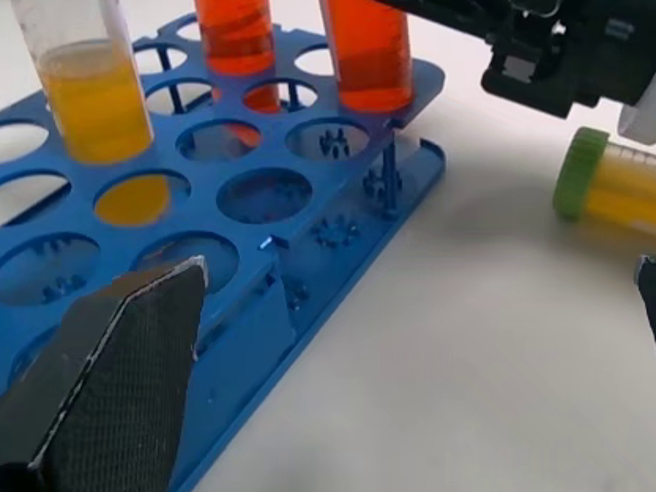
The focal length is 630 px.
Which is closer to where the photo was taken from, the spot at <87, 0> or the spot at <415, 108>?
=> It's the spot at <87, 0>.
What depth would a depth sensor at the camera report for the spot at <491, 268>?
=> The depth is 21.6 cm.
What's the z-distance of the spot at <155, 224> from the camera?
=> It's 17.3 cm away.
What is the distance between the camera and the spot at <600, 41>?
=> Approximately 15.6 cm.
